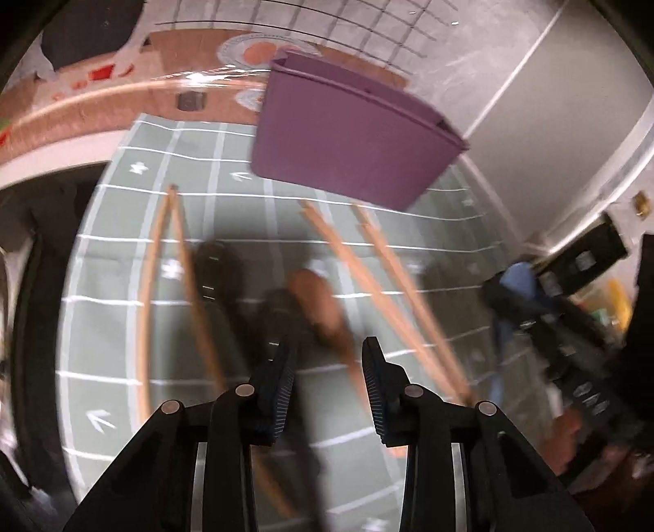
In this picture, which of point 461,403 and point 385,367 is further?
point 461,403

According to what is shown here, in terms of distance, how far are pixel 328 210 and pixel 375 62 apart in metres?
0.19

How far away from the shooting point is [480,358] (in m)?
0.20

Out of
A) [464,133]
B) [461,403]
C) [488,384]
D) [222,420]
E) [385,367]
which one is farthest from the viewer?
[464,133]

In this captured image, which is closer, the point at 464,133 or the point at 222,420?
the point at 222,420

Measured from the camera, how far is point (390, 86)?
0.20 metres

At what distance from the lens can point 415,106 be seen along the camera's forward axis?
0.21 m

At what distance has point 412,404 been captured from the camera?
7.2 cm

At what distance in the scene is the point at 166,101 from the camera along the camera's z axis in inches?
6.97

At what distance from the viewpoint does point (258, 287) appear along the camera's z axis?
0.520 ft

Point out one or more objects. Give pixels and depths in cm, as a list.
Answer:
- holder [348,143]: 18.4 cm
- brown wooden spoon [323,311]: 16.2 cm

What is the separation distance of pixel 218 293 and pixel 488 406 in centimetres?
15.0

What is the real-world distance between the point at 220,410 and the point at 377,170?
214mm

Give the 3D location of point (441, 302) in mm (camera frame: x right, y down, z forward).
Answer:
(104, 24, 215)

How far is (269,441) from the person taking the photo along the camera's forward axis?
2.54 inches

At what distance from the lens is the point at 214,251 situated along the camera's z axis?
0.16 m

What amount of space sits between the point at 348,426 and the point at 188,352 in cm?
10.4

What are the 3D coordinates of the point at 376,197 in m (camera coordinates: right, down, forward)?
(0.048, -0.079, 0.240)
